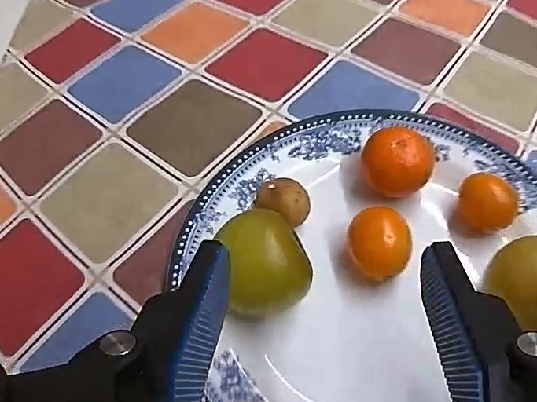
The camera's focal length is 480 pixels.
Quick check: width of the orange seen at (399, 158) in cm? Just the number.
Answer: 4.0
the depth at the plate seen at (332, 392) in cm? Just the number.
Answer: 19.4
What's the z-distance of the orange seen at (399, 158) from the camera in cm? Just the number.
Answer: 25.1
